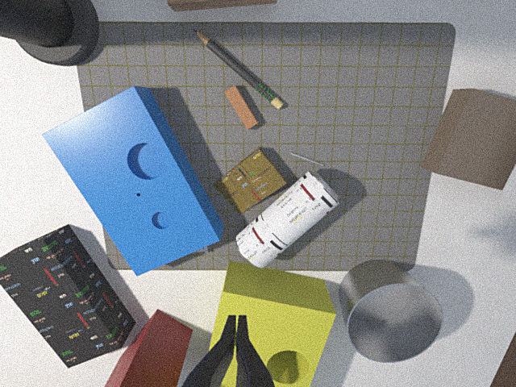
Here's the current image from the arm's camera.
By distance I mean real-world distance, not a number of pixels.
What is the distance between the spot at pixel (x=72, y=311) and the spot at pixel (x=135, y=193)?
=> 18.7 centimeters
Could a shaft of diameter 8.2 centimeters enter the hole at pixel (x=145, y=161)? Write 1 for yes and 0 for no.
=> 0
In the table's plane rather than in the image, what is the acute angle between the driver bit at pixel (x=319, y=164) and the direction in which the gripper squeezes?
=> 20°
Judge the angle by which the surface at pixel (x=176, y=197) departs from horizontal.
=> 0°
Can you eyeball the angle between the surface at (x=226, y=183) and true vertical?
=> 76°
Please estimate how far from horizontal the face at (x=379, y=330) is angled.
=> 84°
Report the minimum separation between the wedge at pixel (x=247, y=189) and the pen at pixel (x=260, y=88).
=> 5.0 centimeters
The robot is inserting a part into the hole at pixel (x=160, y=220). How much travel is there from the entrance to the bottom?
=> 0.6 centimeters
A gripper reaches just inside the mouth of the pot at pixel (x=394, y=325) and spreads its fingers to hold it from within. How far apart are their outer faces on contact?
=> 11.4 centimeters
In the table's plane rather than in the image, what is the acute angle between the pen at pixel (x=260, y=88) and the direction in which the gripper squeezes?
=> 40°
